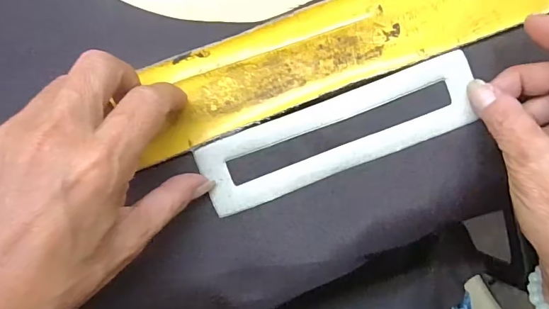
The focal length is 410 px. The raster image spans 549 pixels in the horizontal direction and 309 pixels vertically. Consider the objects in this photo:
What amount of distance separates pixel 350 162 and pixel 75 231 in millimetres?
141

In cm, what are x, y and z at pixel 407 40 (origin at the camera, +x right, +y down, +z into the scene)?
(7.2, -6.2, 22.2)

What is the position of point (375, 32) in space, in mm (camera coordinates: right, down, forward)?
(54, -65, 220)

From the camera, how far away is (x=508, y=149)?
20.4 centimetres

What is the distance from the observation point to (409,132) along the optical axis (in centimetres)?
23.0

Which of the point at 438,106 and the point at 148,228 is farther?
the point at 438,106

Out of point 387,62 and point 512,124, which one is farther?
point 387,62

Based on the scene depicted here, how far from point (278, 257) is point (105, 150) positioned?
4.65 inches

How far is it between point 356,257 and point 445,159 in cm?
7.5

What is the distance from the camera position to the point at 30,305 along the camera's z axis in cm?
14.6

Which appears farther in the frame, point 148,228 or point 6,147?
point 148,228

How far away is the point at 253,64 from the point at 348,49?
5.1 centimetres

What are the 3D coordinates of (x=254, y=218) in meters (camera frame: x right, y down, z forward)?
(-0.011, 0.036, 0.230)

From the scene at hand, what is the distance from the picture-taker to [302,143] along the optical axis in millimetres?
228

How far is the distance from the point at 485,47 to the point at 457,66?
0.73 inches

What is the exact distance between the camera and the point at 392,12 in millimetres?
219

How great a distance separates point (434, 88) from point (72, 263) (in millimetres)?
197

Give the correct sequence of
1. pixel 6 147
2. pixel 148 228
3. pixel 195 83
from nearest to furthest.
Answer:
pixel 6 147
pixel 148 228
pixel 195 83

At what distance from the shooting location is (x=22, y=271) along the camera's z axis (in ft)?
0.471

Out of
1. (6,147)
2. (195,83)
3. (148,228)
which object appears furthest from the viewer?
(195,83)

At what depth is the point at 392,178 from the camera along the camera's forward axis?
9.10 inches

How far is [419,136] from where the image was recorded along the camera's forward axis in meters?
0.230

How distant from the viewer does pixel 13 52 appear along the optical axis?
211 millimetres
